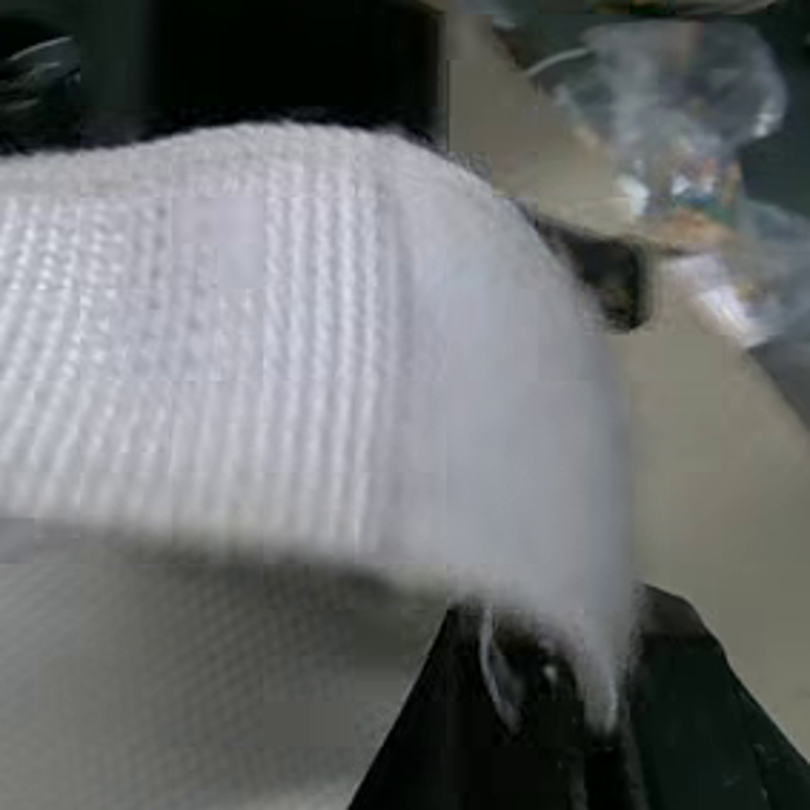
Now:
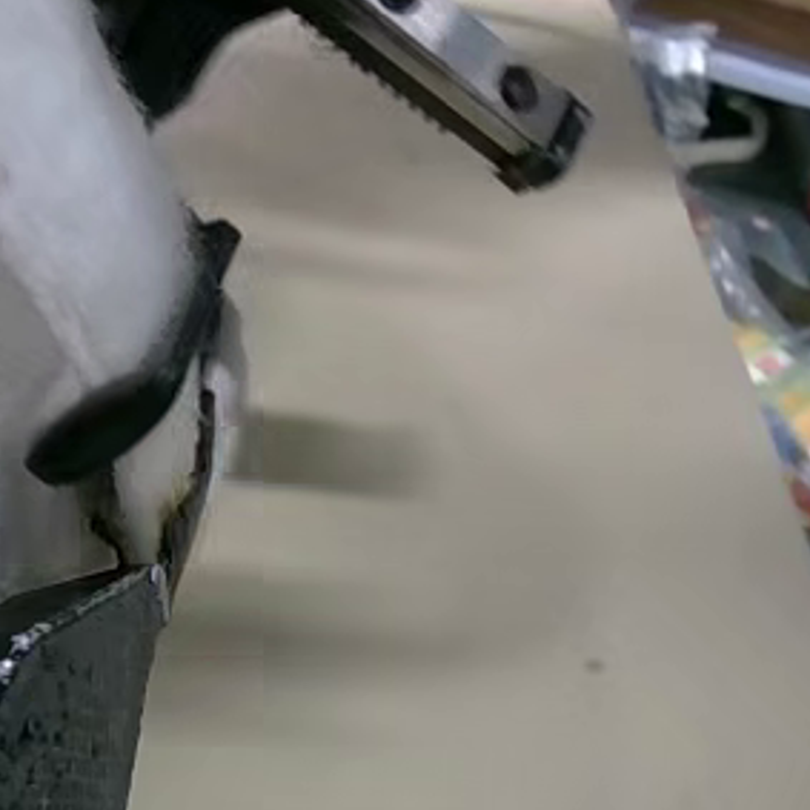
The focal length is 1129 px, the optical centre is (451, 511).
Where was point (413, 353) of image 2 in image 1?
hidden
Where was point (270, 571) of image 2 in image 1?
hidden
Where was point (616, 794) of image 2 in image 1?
hidden
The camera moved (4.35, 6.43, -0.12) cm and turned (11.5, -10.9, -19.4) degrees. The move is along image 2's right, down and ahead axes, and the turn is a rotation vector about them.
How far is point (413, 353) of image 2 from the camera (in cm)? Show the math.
Same point in image 1: hidden, so can't triangulate
Depth by eye ≈ 22.1 cm
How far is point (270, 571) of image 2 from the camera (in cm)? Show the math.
Same point in image 1: hidden, so can't triangulate
Depth by eye ≈ 17.8 cm
